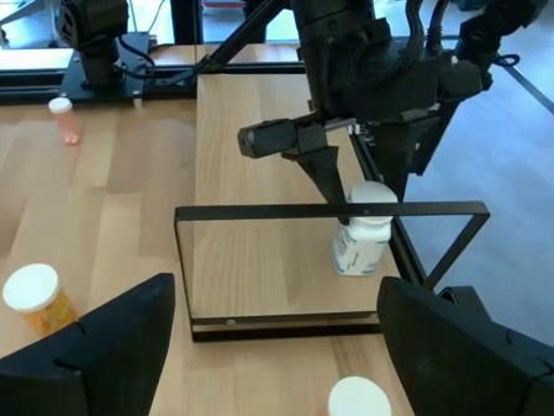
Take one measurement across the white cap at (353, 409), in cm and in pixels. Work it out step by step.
Physical span ≈ 4.5 cm
Endpoints: (327, 409), (391, 409)
Span in the image = 391 - 327 = 64 px
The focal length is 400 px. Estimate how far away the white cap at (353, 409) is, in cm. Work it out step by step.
Distance = focal length * physical span / span in the image = 400 * 4.5 / 64 = 28.1 cm
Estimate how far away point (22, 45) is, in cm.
234.4
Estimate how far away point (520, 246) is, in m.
1.522
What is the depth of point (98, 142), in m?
0.566
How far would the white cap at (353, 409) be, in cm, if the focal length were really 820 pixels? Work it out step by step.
Distance = focal length * physical span / span in the image = 820 * 4.5 / 64 = 57.7 cm
